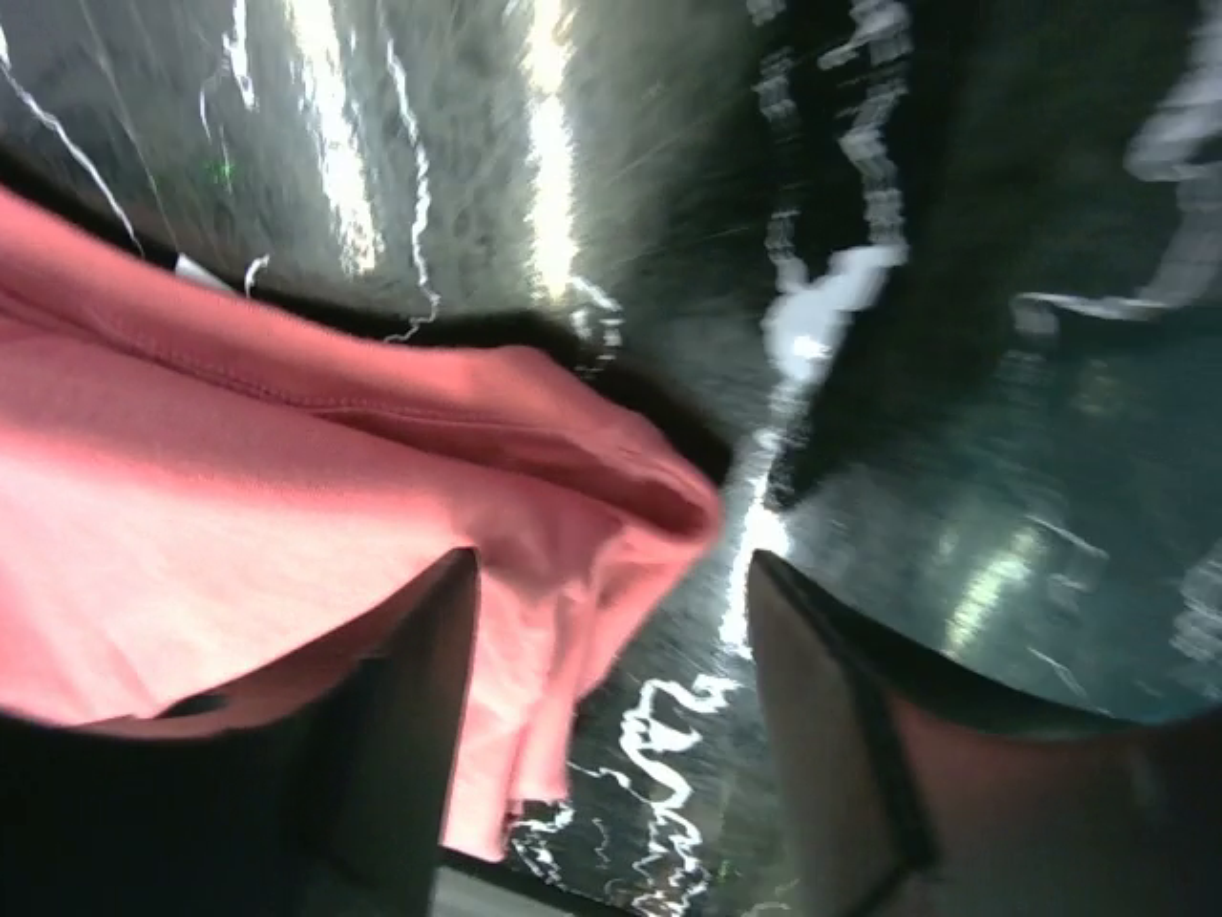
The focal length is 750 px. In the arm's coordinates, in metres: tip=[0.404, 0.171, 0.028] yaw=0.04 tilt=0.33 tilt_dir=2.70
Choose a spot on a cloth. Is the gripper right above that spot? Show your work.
Cloth: at (231, 472)
Where the gripper would land: (609, 564)
Gap right in the image: about -0.071 m
Gap up in the image: about 0.019 m
Image right, in the arm's axes = (cos(yaw), sin(yaw)) = (cos(0.04), sin(0.04)) = (0.999, 0.040)
Image up, in the arm's axes = (-sin(yaw), cos(yaw)) = (-0.040, 0.999)
Move = gap right * image right + gap up * image up = -0.071 * (0.999, 0.040) + 0.019 * (-0.040, 0.999) = (-0.072, 0.016) m
New position = tip + move = (0.404, 0.171) + (-0.072, 0.016) = (0.332, 0.187) m
Distance to move = sqrt((-0.072)^2 + 0.016^2) = 0.074 m
Lined up (within 0.02 m)? 0.074 >= 0.02, so no
